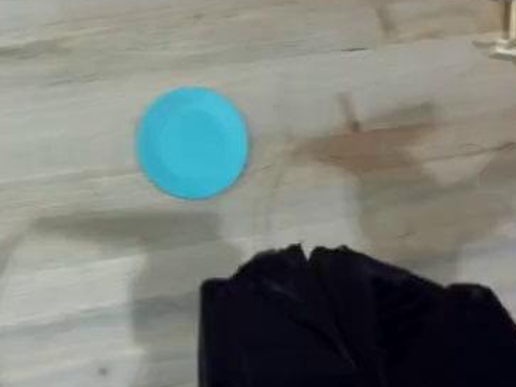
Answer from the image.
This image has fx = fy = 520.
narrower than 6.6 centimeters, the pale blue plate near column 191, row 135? no
